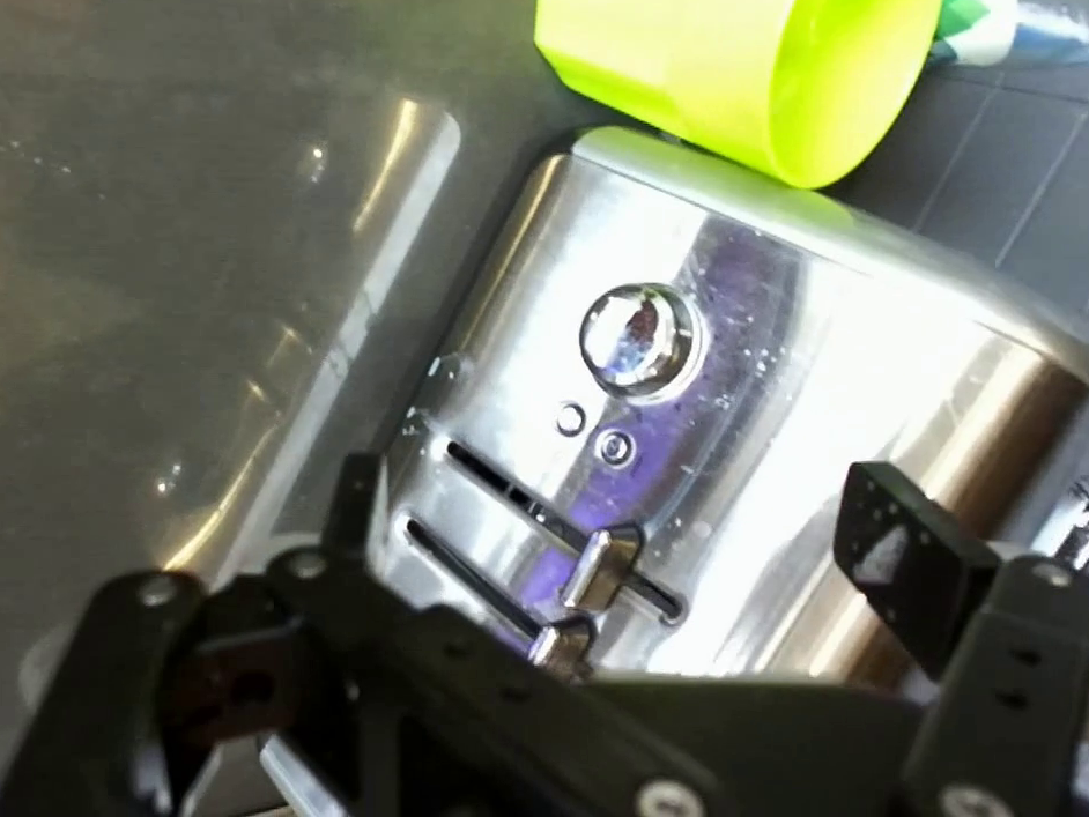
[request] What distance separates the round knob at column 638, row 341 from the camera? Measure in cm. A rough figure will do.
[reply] Approximately 26 centimetres.
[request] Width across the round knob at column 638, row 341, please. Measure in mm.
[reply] Approximately 35 millimetres.
